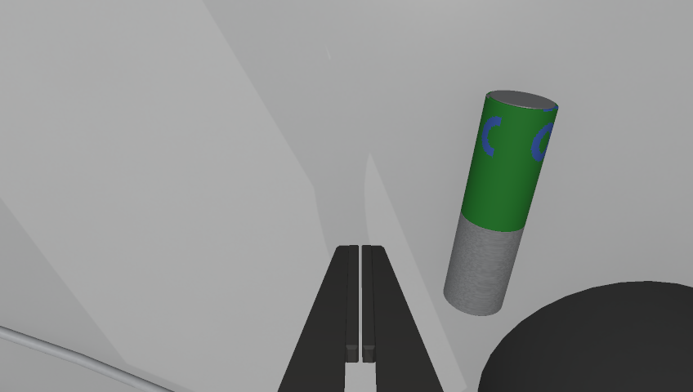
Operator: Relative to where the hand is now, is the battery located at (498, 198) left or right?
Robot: right
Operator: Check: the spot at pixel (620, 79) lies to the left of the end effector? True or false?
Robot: false
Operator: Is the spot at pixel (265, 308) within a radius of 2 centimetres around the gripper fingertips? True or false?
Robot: false
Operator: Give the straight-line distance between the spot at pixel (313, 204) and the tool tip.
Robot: 1.6 centimetres
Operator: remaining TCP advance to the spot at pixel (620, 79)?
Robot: 0.7 centimetres
